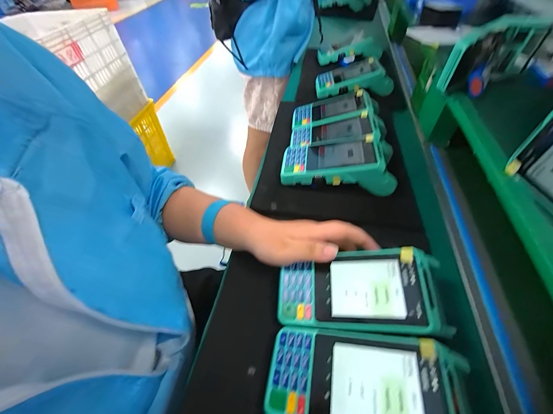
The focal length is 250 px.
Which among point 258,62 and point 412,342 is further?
point 258,62

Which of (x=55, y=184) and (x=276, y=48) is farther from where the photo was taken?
(x=276, y=48)

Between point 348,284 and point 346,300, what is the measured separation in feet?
0.049

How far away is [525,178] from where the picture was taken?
0.260 m

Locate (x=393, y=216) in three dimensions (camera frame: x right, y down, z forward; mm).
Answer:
(174, 15, 372)

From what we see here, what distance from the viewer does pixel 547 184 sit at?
0.242m

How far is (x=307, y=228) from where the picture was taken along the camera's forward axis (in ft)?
0.887

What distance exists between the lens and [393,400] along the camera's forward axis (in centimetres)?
19.0

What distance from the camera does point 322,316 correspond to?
0.813 ft

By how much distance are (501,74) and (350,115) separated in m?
0.258

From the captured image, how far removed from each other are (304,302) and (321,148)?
25.0cm

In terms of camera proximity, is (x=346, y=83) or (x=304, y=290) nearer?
(x=304, y=290)

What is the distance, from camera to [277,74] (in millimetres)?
733

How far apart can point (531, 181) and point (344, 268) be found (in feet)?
0.688

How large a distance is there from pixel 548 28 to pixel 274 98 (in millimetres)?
613

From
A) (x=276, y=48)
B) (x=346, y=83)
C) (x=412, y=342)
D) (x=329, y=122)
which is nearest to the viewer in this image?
(x=412, y=342)

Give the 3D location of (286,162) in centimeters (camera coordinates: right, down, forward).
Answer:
(1.5, -7.1, 39.9)

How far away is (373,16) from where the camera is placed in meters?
1.072

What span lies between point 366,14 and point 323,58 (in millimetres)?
607

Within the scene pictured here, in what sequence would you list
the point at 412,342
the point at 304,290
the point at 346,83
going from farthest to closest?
1. the point at 346,83
2. the point at 304,290
3. the point at 412,342

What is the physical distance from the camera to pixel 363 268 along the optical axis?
0.255 meters

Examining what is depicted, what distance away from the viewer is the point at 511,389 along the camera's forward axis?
0.233 metres

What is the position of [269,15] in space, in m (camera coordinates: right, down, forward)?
(-0.019, -0.522, 0.681)
